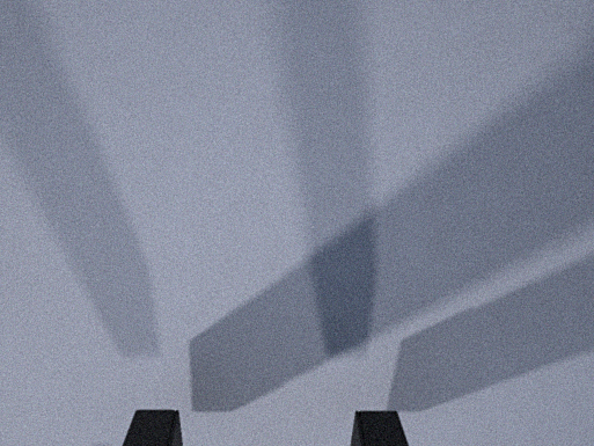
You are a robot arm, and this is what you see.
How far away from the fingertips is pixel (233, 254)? Approx. 0.047 m
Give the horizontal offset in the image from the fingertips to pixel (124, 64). Left: 0.024 m
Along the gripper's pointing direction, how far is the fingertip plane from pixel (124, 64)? Approx. 0.016 m
